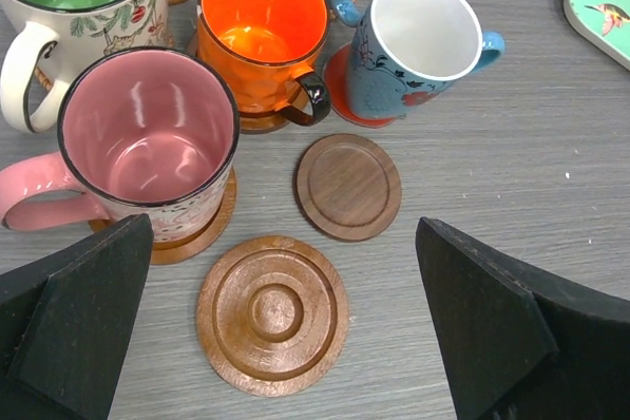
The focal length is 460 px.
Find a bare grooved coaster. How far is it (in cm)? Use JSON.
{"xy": [273, 309], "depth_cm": 32.6}
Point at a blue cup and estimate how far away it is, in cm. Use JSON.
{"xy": [420, 45], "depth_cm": 35.0}
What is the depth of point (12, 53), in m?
0.24
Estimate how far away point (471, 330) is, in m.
0.10
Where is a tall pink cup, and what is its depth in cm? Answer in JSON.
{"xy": [150, 111], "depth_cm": 28.7}
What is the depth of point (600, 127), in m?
0.45
